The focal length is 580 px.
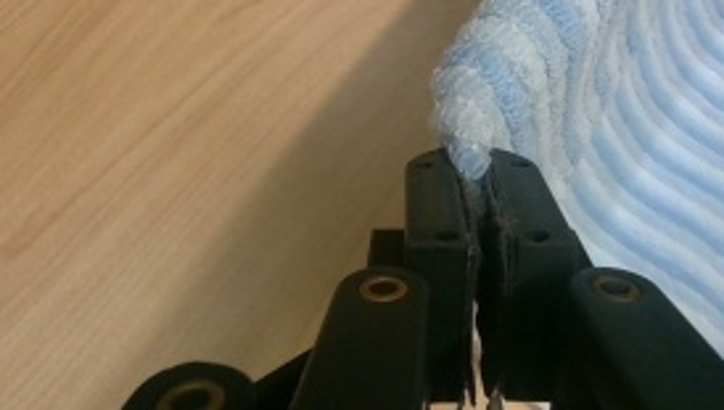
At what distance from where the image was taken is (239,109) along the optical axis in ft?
0.745

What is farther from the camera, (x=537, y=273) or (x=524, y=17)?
(x=524, y=17)

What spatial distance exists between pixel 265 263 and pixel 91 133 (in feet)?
0.272

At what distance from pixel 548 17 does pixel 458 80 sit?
0.032 m

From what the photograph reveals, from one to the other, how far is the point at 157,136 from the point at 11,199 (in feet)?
0.179

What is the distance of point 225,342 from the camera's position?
8.15 inches

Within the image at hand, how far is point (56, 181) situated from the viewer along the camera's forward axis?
219mm

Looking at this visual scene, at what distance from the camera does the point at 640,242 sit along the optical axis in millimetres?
210

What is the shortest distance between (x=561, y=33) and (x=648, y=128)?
10.7 cm

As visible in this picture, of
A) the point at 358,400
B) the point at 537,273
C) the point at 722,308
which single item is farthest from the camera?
the point at 722,308

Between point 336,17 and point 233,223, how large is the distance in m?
0.094

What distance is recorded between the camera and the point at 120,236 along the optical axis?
0.706 ft

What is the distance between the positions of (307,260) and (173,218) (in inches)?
2.04

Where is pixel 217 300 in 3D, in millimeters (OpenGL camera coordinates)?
(-50, -34, -210)

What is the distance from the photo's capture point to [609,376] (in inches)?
2.40

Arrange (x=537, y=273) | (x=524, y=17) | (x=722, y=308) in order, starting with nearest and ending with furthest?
1. (x=537, y=273)
2. (x=524, y=17)
3. (x=722, y=308)

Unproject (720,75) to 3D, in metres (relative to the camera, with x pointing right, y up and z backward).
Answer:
(0.152, 0.055, -0.229)

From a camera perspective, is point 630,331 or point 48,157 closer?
point 630,331

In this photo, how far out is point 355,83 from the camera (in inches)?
9.06

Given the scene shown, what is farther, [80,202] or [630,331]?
[80,202]

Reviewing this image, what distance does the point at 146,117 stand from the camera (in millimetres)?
226

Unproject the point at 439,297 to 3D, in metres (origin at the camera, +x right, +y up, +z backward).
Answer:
(0.012, -0.013, -0.084)

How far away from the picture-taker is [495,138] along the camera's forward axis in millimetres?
121
